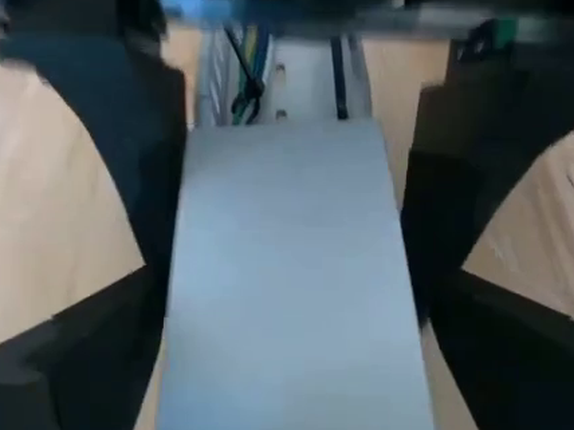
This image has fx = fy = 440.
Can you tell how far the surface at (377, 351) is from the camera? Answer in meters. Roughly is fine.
0.08m
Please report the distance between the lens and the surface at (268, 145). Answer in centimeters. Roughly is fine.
10cm
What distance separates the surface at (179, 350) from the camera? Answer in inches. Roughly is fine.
3in
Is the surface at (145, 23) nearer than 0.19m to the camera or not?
yes
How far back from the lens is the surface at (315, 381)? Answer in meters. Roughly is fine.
0.08m
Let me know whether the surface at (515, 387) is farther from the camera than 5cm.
yes
